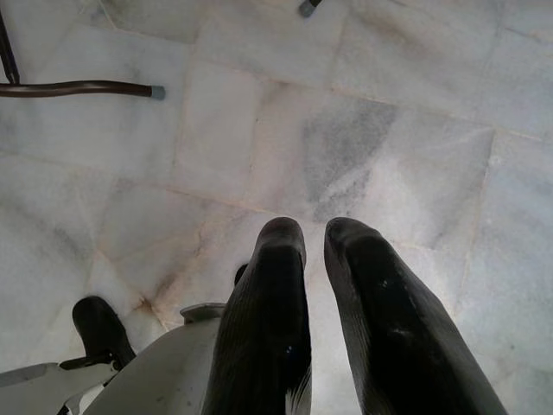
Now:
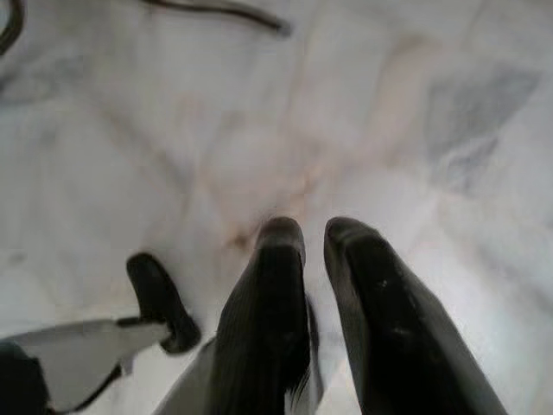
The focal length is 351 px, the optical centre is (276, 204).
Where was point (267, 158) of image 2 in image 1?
[160, 220]
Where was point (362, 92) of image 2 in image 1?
[241, 144]
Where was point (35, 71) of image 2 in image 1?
out of view
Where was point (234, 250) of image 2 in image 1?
[140, 314]
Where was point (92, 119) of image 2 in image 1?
out of view
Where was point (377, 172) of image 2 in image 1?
[264, 218]
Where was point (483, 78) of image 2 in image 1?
[348, 115]
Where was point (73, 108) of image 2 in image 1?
out of view
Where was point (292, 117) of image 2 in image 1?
[178, 176]
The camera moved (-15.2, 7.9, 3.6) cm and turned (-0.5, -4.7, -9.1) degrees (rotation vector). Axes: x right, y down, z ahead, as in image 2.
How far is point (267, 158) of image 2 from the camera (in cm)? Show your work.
Same point in image 1: (160, 220)
Lens distortion: small
With the camera's turn undone = (160, 220) rotated by (0.5, 4.7, 9.1) degrees = (190, 201)
Shift in x = 190 - 267 = -77 px
Pixels from centre = 190 - 276 = -86 px
Depth = (focal length * move right - pixels from centre * move ahead) / shift = (351 * (-15.2) - (-86) * 3.6) / (-77) = (-5335.2 - (-309.6)) / (-77) = -5025.6 / (-77) = 65.3 cm
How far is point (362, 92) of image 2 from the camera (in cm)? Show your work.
Same point in image 1: (241, 144)
Lens distortion: small
With the camera's turn undone = (241, 144) rotated by (0.5, 4.7, 9.1) degrees = (280, 139)
Shift in x = 280 - 362 = -82 px
Pixels from centre = 280 - 276 = 4 px
Depth = (focal length * move right - pixels from centre * move ahead) / shift = (351 * (-15.2) - 4 * 3.6) / (-82) = (-5335.2 - 14.4) / (-82) = -5349.6 / (-82) = 65.2 cm
